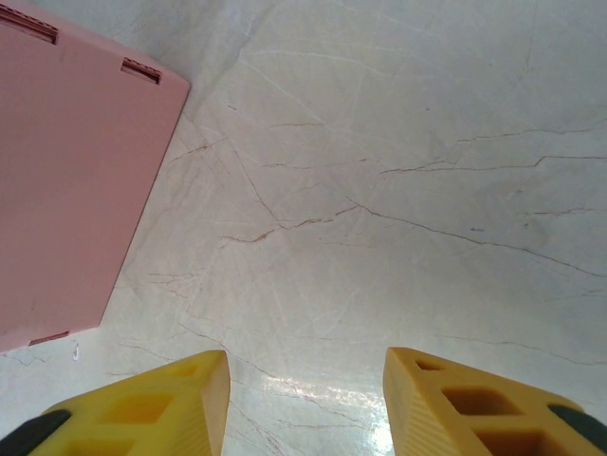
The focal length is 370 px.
Query: please estimate depth for the point at (550, 80)
[a] 114 millimetres [b] 225 millimetres
Result: [a] 114 millimetres
Query: Please compare the point at (107, 20) and the point at (395, 249) and say which is nearer to the camera.
[a] the point at (107, 20) [b] the point at (395, 249)
Result: [b] the point at (395, 249)
Query: Work out how much farther the point at (147, 69) lies from the camera than the point at (22, 60) does.
[a] 40 millimetres [b] 62 millimetres
Result: [a] 40 millimetres
Query: What's the z-distance of the point at (167, 271) from the camera?
[a] 407 millimetres [b] 860 millimetres [c] 192 millimetres [d] 1817 millimetres
Result: [c] 192 millimetres
